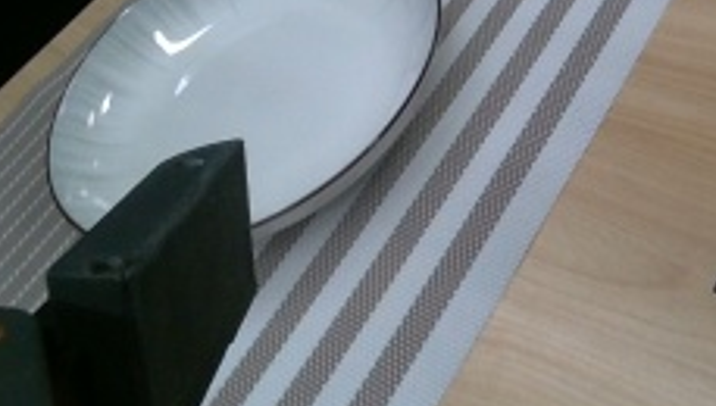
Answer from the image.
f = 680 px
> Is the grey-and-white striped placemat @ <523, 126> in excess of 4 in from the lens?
Yes.
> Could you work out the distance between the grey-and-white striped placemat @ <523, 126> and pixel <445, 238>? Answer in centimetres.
5.3 cm.
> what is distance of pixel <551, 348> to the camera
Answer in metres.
0.204 m.
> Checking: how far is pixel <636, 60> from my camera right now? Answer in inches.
9.6 in.
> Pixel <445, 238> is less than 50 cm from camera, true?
Yes.
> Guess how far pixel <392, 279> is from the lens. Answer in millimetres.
239 mm.
